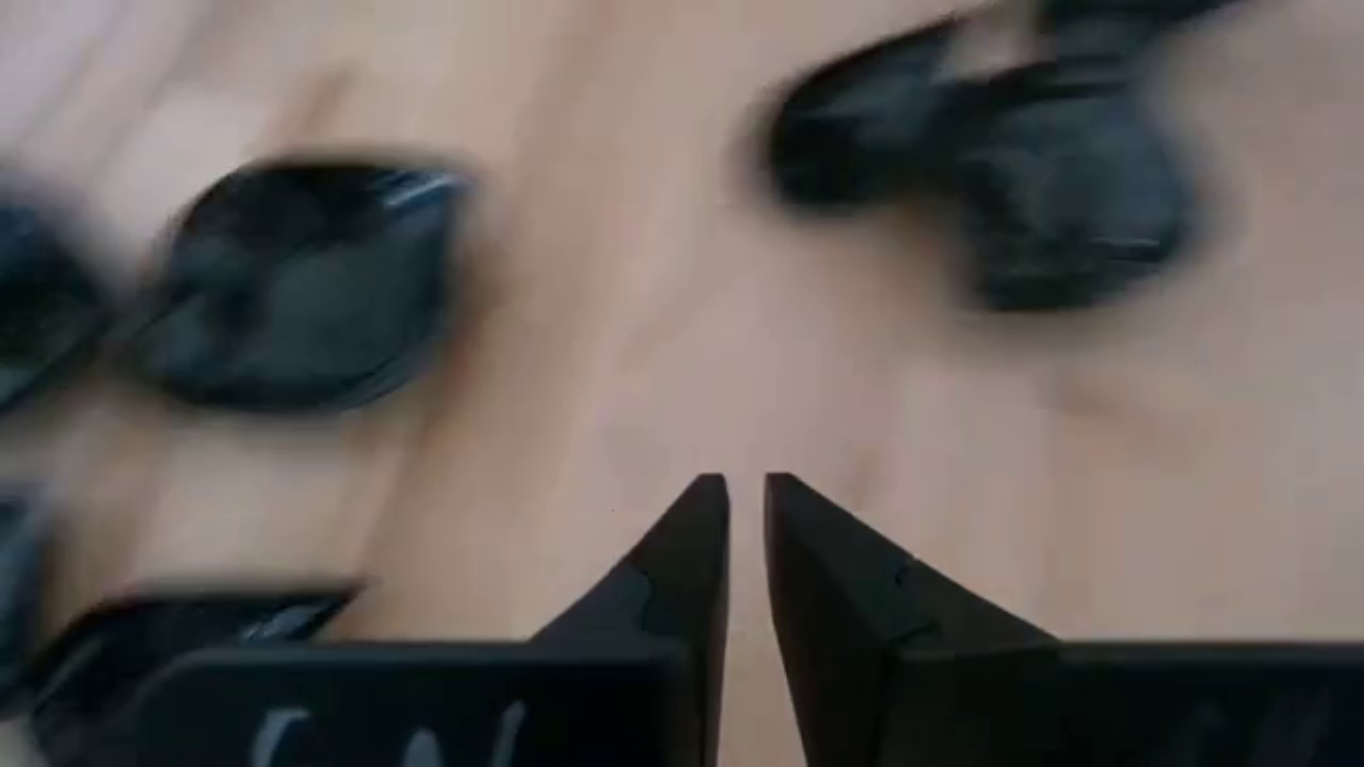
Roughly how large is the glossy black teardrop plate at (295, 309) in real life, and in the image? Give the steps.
Physical size: about 8.3 cm
Edges: (164, 270), (450, 298)
Apparent size = sqrt((450 - 164)^2 + (298 - 270)^2) = 287 px
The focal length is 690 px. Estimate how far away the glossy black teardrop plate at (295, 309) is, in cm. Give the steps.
Depth = focal length * physical size / apparent size = 690 * 8.3 / 287 = 20.0 cm
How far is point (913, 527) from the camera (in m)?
0.203
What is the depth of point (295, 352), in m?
0.192
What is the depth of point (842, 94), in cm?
23.5
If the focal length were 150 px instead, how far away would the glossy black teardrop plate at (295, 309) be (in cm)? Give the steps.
Depth = focal length * physical size / apparent size = 150 * 8.3 / 287 = 4.3 cm
